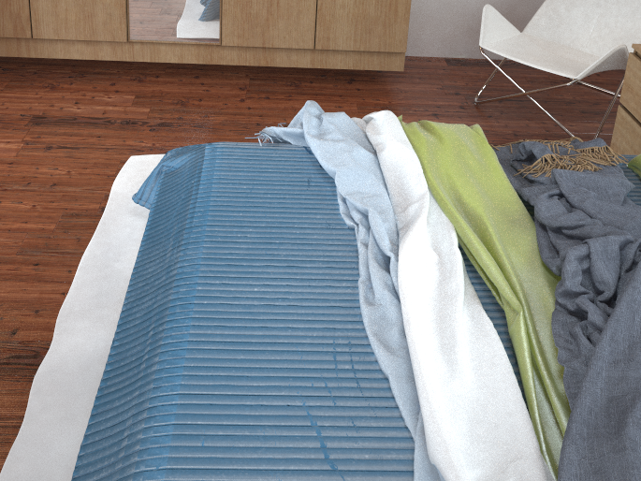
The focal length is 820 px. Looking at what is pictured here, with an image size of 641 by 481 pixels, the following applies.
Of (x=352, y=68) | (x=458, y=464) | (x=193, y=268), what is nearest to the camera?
(x=458, y=464)

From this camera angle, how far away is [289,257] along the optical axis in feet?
7.07

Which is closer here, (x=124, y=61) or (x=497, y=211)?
(x=497, y=211)

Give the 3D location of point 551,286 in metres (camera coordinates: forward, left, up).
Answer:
(1.99, -0.54, -0.10)

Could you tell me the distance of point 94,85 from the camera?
3.82m

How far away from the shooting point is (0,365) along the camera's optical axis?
2.21 meters

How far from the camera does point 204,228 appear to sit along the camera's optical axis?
7.39 feet

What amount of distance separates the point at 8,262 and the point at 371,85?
2.06 m

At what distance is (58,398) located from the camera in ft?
6.90

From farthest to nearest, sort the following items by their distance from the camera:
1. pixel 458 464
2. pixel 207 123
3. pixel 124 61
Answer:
1. pixel 124 61
2. pixel 207 123
3. pixel 458 464

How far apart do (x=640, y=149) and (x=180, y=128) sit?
6.12ft

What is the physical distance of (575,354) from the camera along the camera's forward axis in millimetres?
1753

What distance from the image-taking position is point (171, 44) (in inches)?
148

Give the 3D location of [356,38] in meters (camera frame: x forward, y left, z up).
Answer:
(3.75, -0.17, 0.94)

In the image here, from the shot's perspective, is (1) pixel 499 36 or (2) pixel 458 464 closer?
(2) pixel 458 464

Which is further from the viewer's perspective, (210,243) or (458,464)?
(210,243)

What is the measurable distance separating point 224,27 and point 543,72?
1768 millimetres

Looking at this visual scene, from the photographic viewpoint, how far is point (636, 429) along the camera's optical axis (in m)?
1.50

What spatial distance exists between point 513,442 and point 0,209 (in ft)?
6.47

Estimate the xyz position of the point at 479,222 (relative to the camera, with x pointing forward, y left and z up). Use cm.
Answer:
(222, -42, 5)

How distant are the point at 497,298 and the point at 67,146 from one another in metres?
1.98

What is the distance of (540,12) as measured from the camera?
12.7ft

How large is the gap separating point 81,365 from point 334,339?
0.71 meters
